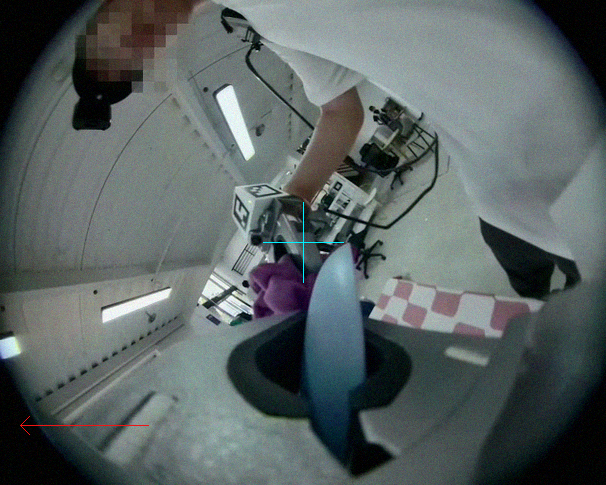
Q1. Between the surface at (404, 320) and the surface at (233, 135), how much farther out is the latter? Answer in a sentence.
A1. Compared with the surface at (404, 320), the surface at (233, 135) is farther from the lens by 105.9cm.

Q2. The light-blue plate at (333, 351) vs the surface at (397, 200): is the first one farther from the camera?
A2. nope

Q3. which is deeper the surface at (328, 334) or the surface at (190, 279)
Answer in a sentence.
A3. Given the surface at (328, 334) and the surface at (190, 279), the farther one from the lens is the surface at (190, 279).

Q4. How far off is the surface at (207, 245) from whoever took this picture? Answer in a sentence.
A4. The distance from the camera to the surface at (207, 245) is 300.6cm.

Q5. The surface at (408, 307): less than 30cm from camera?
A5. nope

